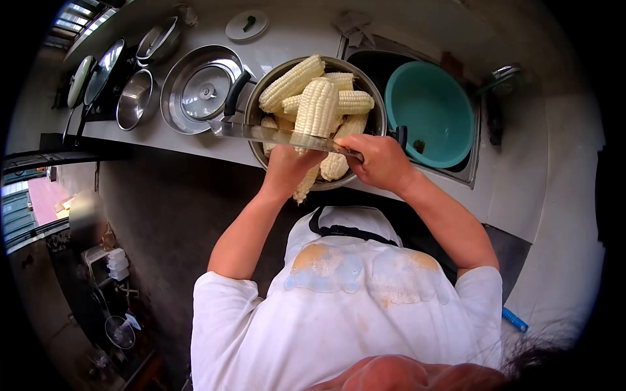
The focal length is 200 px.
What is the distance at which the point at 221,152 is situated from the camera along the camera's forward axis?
57.1cm

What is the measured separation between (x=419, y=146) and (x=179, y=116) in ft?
2.801

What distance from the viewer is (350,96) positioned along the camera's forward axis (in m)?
0.371

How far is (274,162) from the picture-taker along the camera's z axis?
1.000 ft

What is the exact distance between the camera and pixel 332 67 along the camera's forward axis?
374mm

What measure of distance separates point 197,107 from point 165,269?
1.692m

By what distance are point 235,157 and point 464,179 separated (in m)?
0.777

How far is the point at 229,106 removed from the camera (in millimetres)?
373

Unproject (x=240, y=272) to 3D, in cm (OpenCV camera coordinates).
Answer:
(-11.2, 13.0, 30.7)

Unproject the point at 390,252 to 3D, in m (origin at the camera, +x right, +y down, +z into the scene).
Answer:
(0.130, 0.087, 0.278)

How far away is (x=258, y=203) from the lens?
0.977ft

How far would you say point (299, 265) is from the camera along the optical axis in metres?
0.254

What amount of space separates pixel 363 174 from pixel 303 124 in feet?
0.388

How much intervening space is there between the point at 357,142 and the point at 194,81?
1.883 ft

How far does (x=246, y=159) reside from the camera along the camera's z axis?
22.52 inches

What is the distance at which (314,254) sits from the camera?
0.265 metres

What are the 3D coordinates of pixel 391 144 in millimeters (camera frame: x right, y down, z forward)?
(121, -74, 259)

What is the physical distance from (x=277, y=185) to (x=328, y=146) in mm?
100
